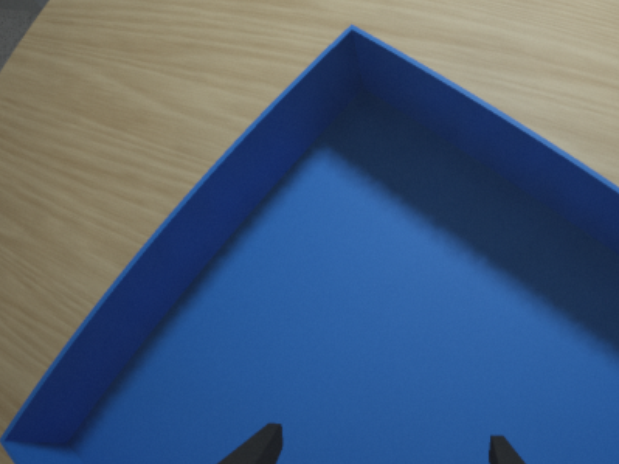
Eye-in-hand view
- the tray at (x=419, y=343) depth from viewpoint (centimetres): 20.7
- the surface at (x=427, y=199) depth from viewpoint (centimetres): 22.7
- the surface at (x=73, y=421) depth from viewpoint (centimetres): 22.1
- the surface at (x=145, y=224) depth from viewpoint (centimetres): 25.7
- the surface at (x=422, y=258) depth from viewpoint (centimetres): 21.8
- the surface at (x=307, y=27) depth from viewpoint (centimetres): 27.7
